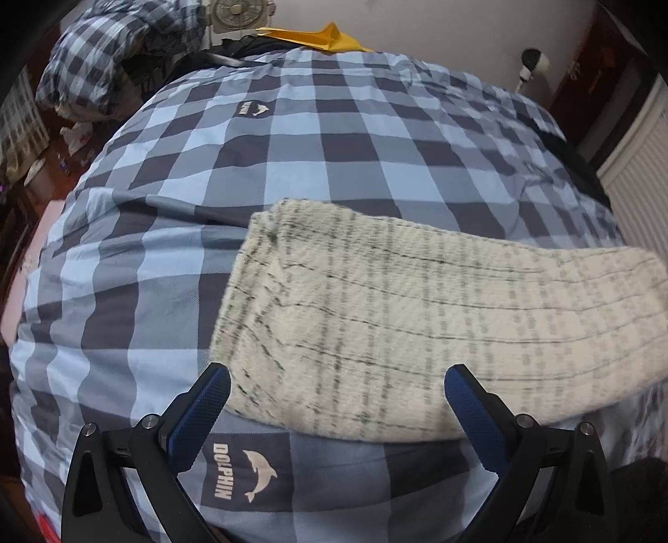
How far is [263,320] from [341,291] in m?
0.070

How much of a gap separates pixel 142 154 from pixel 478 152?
2.061 ft

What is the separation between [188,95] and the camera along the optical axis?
1.308ft

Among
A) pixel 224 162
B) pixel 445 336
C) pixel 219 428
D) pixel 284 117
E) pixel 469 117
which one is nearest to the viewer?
pixel 219 428

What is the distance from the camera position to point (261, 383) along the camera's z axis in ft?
0.595

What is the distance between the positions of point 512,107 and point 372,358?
1029 mm

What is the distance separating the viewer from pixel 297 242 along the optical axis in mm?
231

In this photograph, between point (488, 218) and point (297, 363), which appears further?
point (488, 218)

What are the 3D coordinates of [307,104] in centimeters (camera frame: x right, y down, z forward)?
(-6.0, -35.2, 39.3)

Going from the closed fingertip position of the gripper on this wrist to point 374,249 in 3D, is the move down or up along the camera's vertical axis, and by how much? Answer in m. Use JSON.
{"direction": "up", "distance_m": 0.072}

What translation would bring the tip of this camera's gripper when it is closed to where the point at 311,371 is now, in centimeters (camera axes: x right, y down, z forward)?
(-2.1, 2.7, 5.7)

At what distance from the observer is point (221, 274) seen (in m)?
0.231

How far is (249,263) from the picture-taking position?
220mm

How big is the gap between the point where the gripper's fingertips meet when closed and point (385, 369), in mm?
77

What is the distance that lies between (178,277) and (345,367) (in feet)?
0.599

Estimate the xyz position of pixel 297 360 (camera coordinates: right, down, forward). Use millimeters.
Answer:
(-32, 54, 190)

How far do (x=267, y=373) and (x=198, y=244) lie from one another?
0.155 metres

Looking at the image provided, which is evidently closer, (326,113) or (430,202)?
(430,202)

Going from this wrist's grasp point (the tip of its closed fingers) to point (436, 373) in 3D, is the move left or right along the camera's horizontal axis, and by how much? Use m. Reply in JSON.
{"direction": "right", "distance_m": 0.079}

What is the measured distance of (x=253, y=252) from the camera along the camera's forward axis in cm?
22.4

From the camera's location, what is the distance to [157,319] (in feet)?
0.663

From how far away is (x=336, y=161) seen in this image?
0.321 meters

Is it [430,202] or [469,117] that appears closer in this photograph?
[430,202]

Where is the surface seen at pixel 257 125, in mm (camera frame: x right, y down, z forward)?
(-135, -271, 347)

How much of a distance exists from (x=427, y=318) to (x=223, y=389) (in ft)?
0.574

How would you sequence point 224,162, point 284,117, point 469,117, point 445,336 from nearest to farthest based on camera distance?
point 445,336 < point 224,162 < point 284,117 < point 469,117

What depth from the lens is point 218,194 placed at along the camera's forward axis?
273 millimetres
